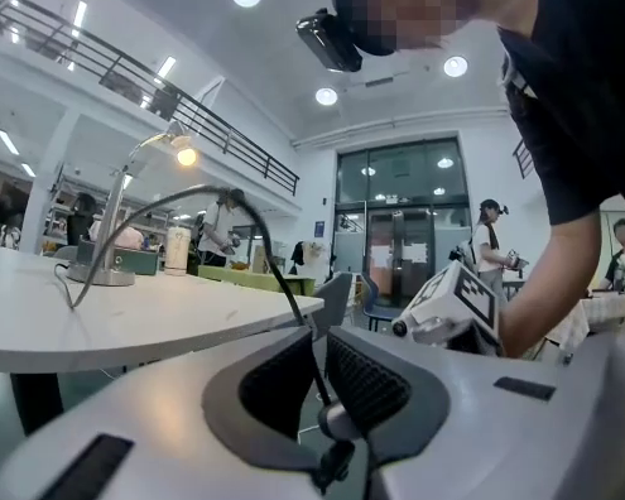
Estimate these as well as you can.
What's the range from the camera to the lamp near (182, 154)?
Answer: around 430 millimetres
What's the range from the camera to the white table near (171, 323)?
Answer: around 176 millimetres
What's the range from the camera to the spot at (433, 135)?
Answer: around 3927 millimetres
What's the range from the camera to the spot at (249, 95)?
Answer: around 3676 millimetres
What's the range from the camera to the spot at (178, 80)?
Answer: around 3283 millimetres
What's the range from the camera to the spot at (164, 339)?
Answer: around 136 millimetres
